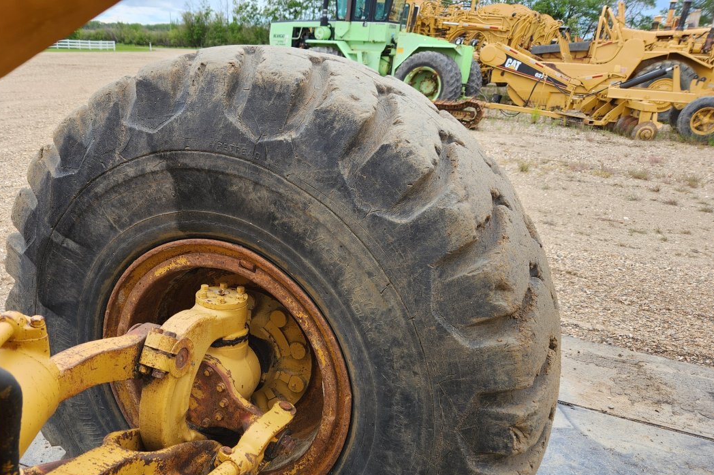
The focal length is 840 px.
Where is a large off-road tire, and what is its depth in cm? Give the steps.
Position in the image: (343, 251)
Edge pixels: (71, 117), (551, 415)
Apparent span = sqrt((551 - 71)^2 + (415 - 117)^2) = 565 px
Physical span ≈ 130.9 cm
Distance from the camera = focal length * physical span / apparent span = 840 * 130.9 / 565 = 194.6 cm
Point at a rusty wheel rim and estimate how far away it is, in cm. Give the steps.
Position in the image: (261, 276)
Edge pixels: (154, 248), (335, 461)
Apparent span = sqrt((335 - 154)^2 + (461 - 248)^2) = 280 px
Physical span ≈ 71.6 cm
Distance from the camera = focal length * physical span / apparent span = 840 * 71.6 / 280 = 214.8 cm
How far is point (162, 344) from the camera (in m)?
1.98
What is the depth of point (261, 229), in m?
2.00
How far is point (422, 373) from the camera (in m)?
1.91
